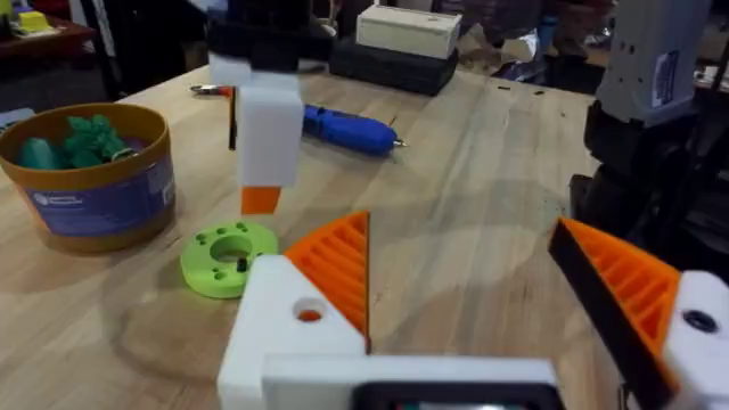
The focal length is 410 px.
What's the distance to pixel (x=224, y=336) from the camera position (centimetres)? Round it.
about 33 centimetres

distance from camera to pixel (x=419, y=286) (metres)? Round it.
about 0.39 metres

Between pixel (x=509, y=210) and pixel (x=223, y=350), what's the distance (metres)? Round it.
about 0.36 metres

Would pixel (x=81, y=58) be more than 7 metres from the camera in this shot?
no

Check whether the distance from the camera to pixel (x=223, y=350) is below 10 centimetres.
no

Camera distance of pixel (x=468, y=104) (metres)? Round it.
about 0.78 metres

